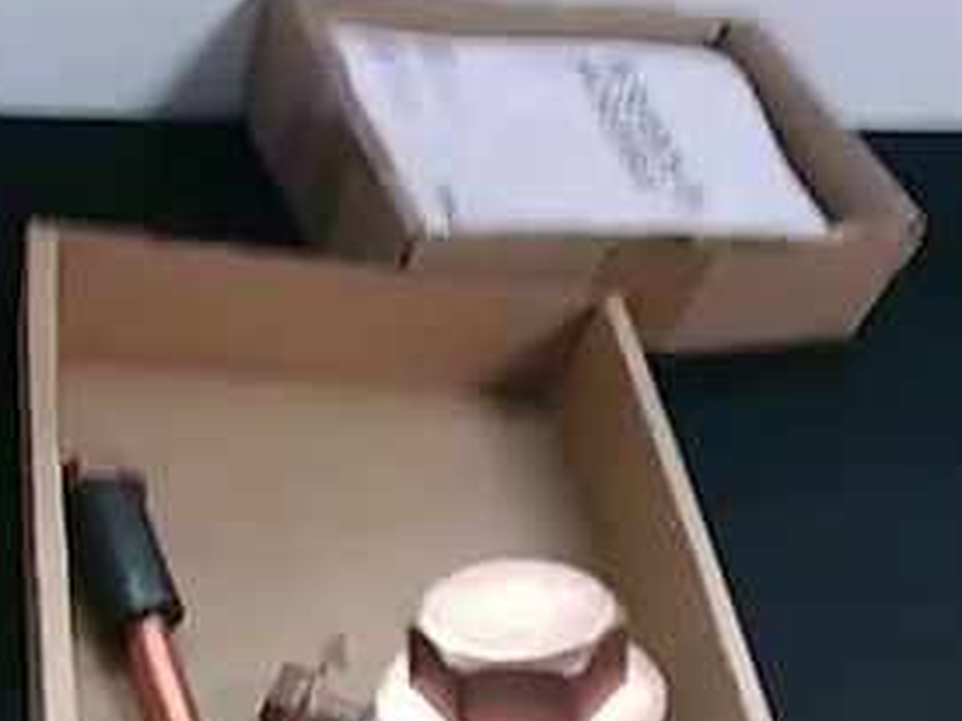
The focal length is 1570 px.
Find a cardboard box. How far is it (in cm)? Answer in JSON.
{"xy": [344, 432], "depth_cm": 42.0}
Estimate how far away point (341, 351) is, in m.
0.420
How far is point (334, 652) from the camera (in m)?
0.370
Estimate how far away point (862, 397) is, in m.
0.520
